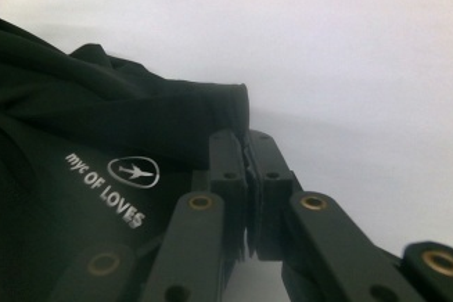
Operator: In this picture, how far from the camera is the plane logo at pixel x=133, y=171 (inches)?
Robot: ~6 inches
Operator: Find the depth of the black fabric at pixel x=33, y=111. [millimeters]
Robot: ~177 millimeters
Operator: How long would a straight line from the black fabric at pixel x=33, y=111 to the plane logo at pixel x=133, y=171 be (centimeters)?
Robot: ~8 centimeters
